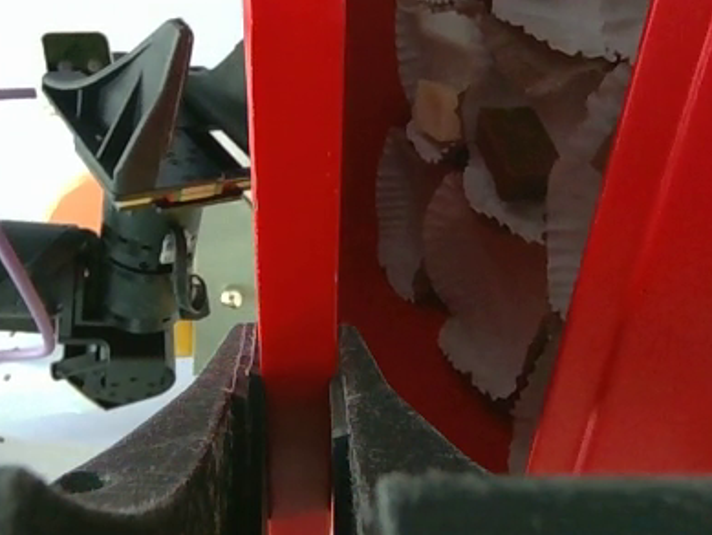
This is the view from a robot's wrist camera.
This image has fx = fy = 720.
The spot at pixel x=74, y=43 has a depth from the camera of 416 mm.
The spot at pixel x=127, y=61 lies at roughly 325 mm from the camera.
From the lens, the spot at pixel x=323, y=286 is about 99 mm away.
As far as I can tell, the spot at pixel x=63, y=519 is 39 mm from the camera.
The depth gap between the spot at pixel x=637, y=240 and the farther spot at pixel x=416, y=323 is 198 mm.
The camera sees the spot at pixel x=248, y=394 at a depth of 103 mm.
